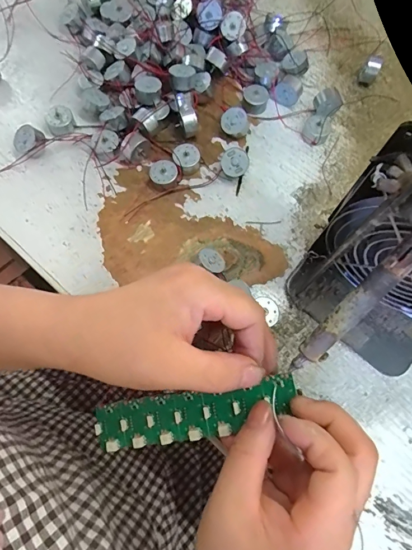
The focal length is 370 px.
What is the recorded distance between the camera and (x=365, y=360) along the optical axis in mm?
277

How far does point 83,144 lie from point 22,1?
0.583 feet

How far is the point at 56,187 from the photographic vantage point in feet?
1.023

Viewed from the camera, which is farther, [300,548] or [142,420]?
[142,420]

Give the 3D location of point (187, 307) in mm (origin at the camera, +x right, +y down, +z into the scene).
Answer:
(-9, 17, 188)

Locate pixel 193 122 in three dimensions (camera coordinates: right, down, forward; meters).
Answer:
(-0.011, -0.131, 0.316)

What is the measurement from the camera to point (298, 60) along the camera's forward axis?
0.350m

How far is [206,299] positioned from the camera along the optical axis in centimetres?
18.9

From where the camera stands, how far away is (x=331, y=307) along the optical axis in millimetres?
286

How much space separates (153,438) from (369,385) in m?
0.161

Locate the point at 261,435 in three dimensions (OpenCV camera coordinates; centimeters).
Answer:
(3.0, 8.8, 20.0)

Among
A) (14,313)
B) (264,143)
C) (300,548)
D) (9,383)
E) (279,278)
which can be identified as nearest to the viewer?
(300,548)

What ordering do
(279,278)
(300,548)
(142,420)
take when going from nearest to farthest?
1. (300,548)
2. (142,420)
3. (279,278)

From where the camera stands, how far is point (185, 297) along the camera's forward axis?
0.618ft

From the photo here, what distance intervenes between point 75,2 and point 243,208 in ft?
0.879

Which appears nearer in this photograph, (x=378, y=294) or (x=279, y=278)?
(x=378, y=294)

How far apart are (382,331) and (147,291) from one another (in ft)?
0.635

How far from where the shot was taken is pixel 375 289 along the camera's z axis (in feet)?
0.554

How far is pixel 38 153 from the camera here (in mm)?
318

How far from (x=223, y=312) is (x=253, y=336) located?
26mm

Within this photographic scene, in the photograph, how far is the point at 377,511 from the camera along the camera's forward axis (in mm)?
245

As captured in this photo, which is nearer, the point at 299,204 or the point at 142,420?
the point at 142,420

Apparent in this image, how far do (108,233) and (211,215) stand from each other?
8.7 cm
